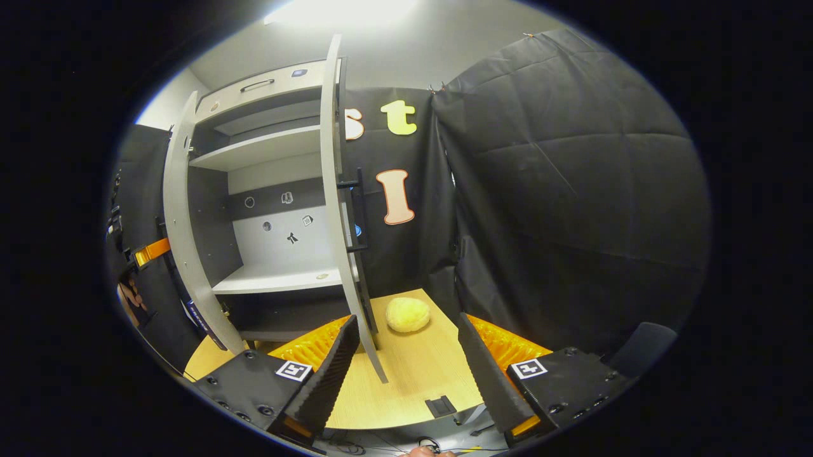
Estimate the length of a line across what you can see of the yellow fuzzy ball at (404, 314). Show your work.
Real size ≈ 15.1 cm
Opposite edges: (385, 314), (429, 314)
Size in pixels = 429 - 385 = 44 px
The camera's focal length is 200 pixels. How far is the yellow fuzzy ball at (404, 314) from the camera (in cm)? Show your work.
Depth = focal length × real size / size in pixels = 200 × 15.1 / 44 = 68.6 cm
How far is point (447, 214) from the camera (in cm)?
100.9
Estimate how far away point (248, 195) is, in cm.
58.3
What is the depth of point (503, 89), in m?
0.514
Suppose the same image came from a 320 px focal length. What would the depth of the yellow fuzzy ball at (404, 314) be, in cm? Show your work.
Depth = focal length × real size / size in pixels = 320 × 15.1 / 44 = 109.8 cm
